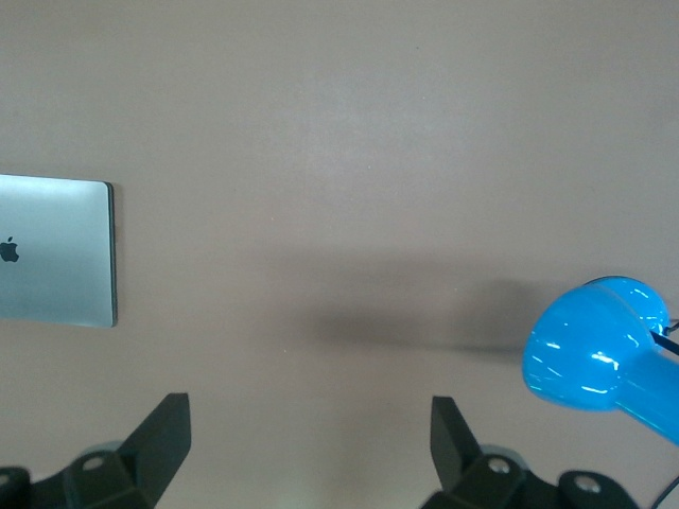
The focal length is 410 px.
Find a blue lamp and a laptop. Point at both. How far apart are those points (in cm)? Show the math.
Blue lamp: at (592, 357), depth ≈ 32.1 cm
Laptop: at (57, 243), depth ≈ 58.1 cm
Gap across the image ≈ 61.1 cm
Depth gap = 58.1 - 32.1 = 26.0 cm
Straight-line distance = √(gap across the image² + depth gap²) = √(61.1² + 26.0²) = 66.4 cm
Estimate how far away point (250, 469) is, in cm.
63.1
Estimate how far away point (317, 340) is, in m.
0.59
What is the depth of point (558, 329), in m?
0.34
